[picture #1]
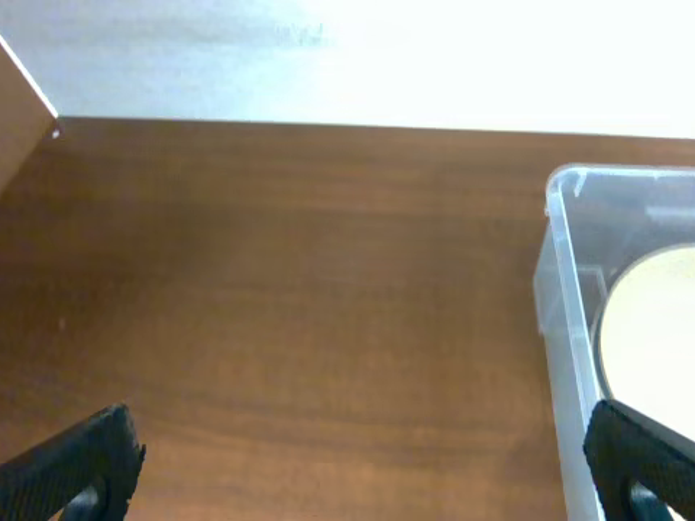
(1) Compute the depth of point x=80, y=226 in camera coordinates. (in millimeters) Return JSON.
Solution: {"estimate_mm": 575}
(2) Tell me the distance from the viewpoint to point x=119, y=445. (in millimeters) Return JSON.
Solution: {"estimate_mm": 90}
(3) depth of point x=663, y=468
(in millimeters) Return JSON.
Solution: {"estimate_mm": 70}
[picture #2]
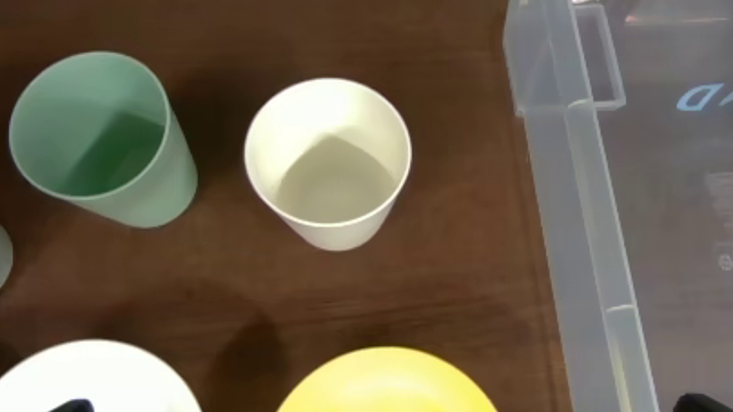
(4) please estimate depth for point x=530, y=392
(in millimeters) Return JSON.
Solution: {"estimate_mm": 319}
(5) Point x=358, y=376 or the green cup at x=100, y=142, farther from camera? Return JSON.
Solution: {"estimate": "green cup at x=100, y=142"}
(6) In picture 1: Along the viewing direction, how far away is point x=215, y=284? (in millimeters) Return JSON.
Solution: {"estimate_mm": 513}
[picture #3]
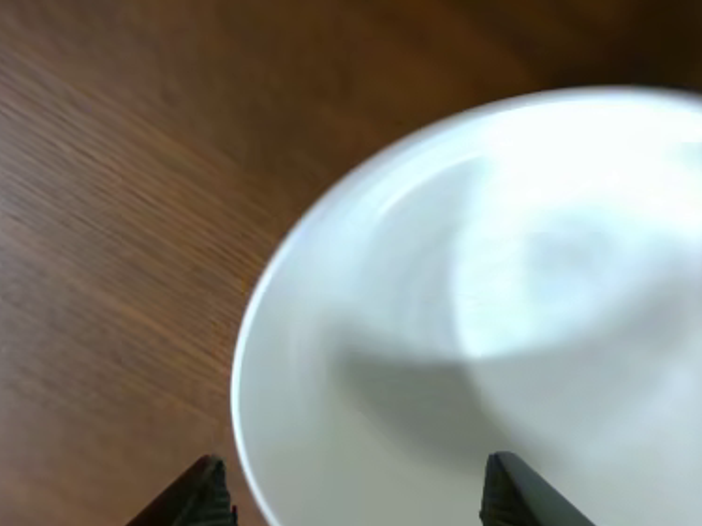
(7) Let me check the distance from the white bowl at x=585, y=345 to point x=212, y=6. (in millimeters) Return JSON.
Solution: {"estimate_mm": 119}
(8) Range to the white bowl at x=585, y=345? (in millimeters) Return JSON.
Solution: {"estimate_mm": 152}
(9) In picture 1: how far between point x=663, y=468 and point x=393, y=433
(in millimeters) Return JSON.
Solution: {"estimate_mm": 362}
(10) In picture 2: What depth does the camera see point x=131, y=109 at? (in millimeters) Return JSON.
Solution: {"estimate_mm": 336}
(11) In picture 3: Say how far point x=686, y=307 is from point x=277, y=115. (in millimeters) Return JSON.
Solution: {"estimate_mm": 108}
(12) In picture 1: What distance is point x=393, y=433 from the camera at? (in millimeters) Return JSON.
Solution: {"estimate_mm": 411}
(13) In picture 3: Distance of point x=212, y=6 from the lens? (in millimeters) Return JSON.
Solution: {"estimate_mm": 135}
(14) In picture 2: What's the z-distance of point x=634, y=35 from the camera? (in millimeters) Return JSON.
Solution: {"estimate_mm": 390}
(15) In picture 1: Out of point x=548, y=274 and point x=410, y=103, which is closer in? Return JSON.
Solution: {"estimate": "point x=548, y=274"}
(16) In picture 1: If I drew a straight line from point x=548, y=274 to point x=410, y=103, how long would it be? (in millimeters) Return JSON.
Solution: {"estimate_mm": 301}
